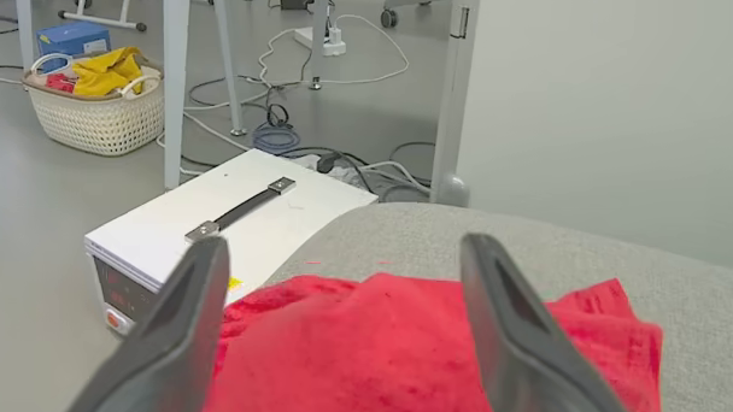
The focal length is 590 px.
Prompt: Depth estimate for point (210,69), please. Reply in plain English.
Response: Its depth is about 1.8 m.

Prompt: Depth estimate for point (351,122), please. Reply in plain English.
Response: Its depth is about 1.5 m.

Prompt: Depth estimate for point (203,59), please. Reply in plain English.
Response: Its depth is about 1.9 m.

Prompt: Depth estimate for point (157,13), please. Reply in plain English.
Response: Its depth is about 2.3 m.

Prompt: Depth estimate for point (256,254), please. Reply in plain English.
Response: Its depth is about 0.8 m.

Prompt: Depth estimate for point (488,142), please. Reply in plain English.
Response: Its depth is about 0.7 m.

